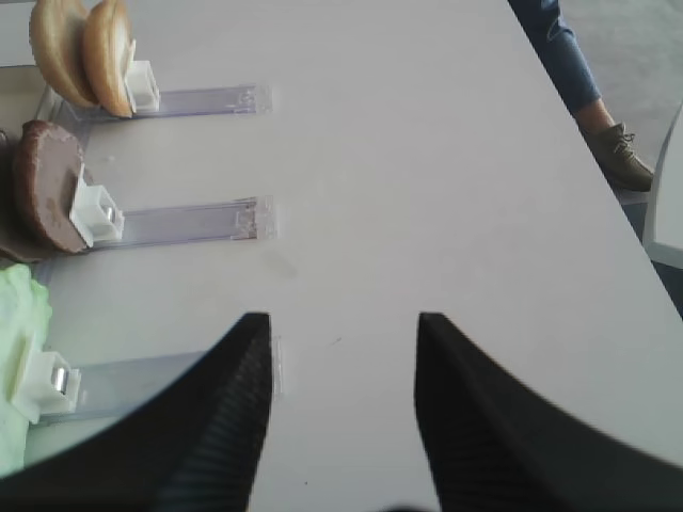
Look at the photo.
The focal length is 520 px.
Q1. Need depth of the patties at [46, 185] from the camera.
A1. 13.1 in or so.

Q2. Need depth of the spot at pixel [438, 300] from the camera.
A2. 14.7 in or so.

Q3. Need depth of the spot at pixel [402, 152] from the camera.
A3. 18.1 in or so.

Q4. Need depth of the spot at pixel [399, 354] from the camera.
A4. 13.7 in or so.

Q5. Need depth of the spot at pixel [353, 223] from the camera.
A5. 16.2 in or so.

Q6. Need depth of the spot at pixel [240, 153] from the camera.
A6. 17.9 in or so.

